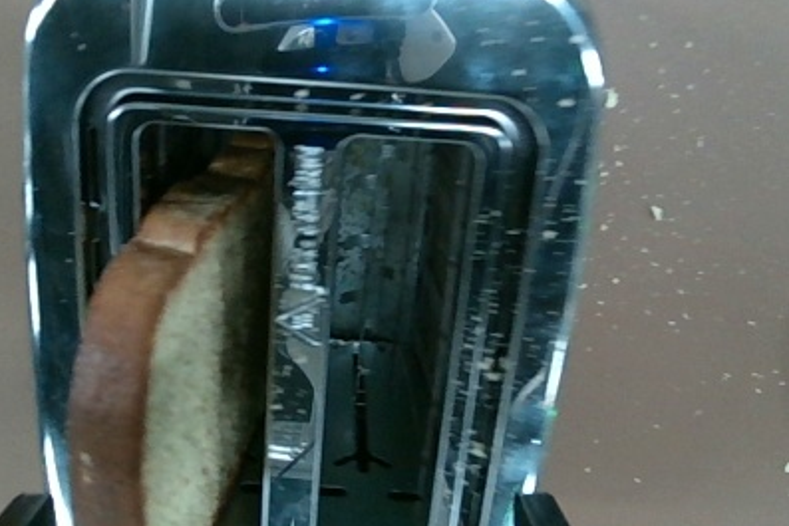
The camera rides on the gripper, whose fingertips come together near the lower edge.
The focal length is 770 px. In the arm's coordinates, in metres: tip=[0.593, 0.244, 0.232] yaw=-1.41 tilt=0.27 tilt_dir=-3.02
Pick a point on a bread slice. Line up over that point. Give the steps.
Bread slice: pixel (173, 350)
Where the gripper would land: (301, 368)
Gap right in the image ≈ -0.029 m
Gap up in the image ≈ 0.021 m
Image right, in the arm's axes = (cos(yaw), sin(yaw)) = (cos(-1.41), sin(-1.41)) = (0.160, -0.987)
Image up, in the arm's axes = (-sin(yaw), cos(yaw)) = (0.987, 0.160)
Move = gap right × image right + gap up × image up = -0.029 × (0.160, -0.987) + 0.021 × (0.987, 0.160) = (0.016, 0.032) m
Target = tip + move = (0.593, 0.244) + (0.016, 0.032) = (0.609, 0.276) m
Distance to move = √(0.016² + 0.032²) = 0.036 m
Lined up before the move (within 0.02 m)? 0.036 ≥ 0.02, so no
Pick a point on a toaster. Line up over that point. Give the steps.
Toaster: pixel (406, 50)
Where the gripper would land: (301, 368)
Gap right in the image ≈ 0.028 m
Gap up in the image ≈ 0.089 m
Image right, in the arm's axes = (cos(yaw), sin(yaw)) = (cos(-1.41), sin(-1.41)) = (0.160, -0.987)
Image up, in the arm's axes = (-sin(yaw), cos(yaw)) = (0.987, 0.160)
Move = gap right × image right + gap up × image up = 0.028 × (0.160, -0.987) + 0.089 × (0.987, 0.160) = (0.092, -0.013) m
Target = tip + move = (0.593, 0.244) + (0.092, -0.013) = (0.685, 0.231) m
Distance to move = √(0.092² + (-0.013)²) = 0.093 m
Lined up before the move (within 0.02 m)? 0.093 ≥ 0.02, so no
